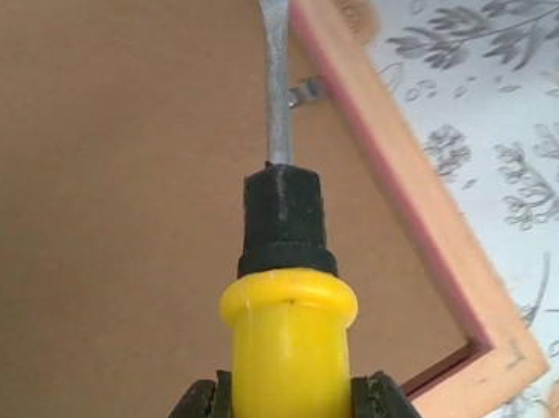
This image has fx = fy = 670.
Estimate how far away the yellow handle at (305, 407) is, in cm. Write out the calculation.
True size ~ 1.4 cm
Endpoints: (234, 409), (350, 406)
Size in the image = sqrt((350 - 234)**2 + (409 - 406)**2) = 116 px
Depth = focal length * true size / size in the image = 670 * 1.4 / 116 = 8.1 cm
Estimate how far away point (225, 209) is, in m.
0.211
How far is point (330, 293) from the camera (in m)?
0.089
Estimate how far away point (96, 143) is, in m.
0.208
